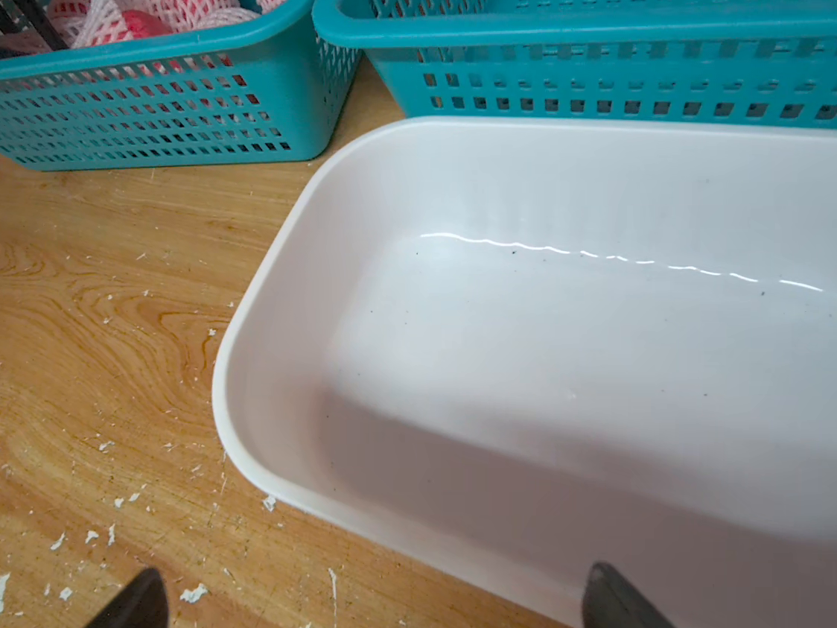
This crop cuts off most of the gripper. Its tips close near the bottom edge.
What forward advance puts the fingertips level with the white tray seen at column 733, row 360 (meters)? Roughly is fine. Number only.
0.11
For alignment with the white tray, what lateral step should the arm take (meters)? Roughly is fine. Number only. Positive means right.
0.14
